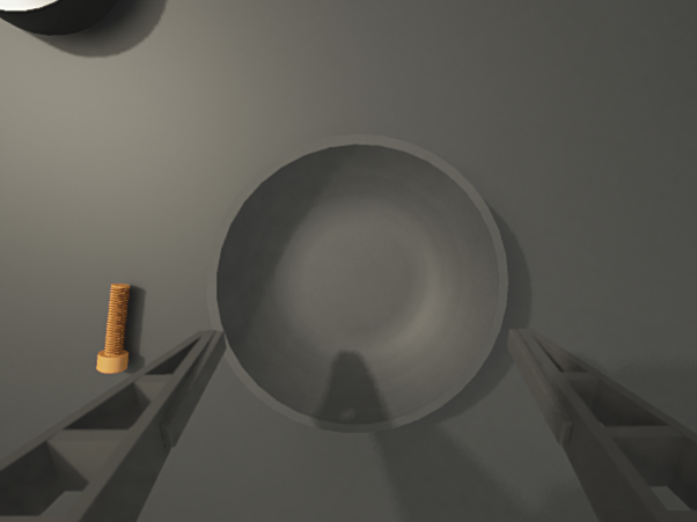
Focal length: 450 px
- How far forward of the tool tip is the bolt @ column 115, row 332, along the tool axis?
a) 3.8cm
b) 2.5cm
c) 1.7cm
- a)
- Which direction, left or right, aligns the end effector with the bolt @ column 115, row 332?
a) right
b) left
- b)
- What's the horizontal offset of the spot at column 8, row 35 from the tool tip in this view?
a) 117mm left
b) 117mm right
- a)
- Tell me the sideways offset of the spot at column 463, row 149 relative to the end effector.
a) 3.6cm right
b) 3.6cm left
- a)
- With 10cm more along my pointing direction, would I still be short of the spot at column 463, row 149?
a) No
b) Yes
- a)
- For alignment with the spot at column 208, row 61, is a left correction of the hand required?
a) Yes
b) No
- a)
